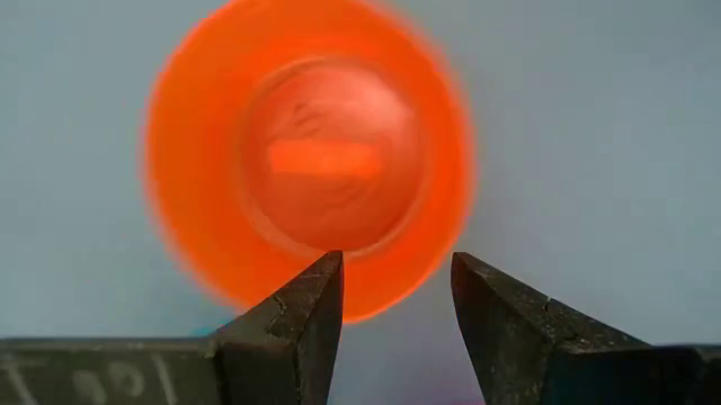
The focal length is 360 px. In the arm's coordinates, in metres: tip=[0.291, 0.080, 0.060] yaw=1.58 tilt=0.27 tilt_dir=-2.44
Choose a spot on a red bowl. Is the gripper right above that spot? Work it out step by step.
Red bowl: at (310, 169)
Spot straight below the gripper: (407, 232)
Gap right in the picture ≈ -0.043 m
Gap up in the picture ≈ 0.026 m
Picture right, in the arm's axes = (cos(yaw), sin(yaw)) = (cos(1.58), sin(1.58)) = (-0.009, 1.000)
Picture up, in the arm's axes = (-sin(yaw), cos(yaw)) = (-1.000, -0.009)
Move = gap right × picture right + gap up × picture up = -0.043 × (-0.009, 1.000) + 0.026 × (-1.000, -0.009) = (-0.026, -0.043) m
New position = tip + move = (0.291, 0.080) + (-0.026, -0.043) = (0.265, 0.037) m
Length of the move = √((-0.026)² + (-0.043)²) = 0.050 m
Lined up (within 0.02 m)? 0.050 ≥ 0.02, so no
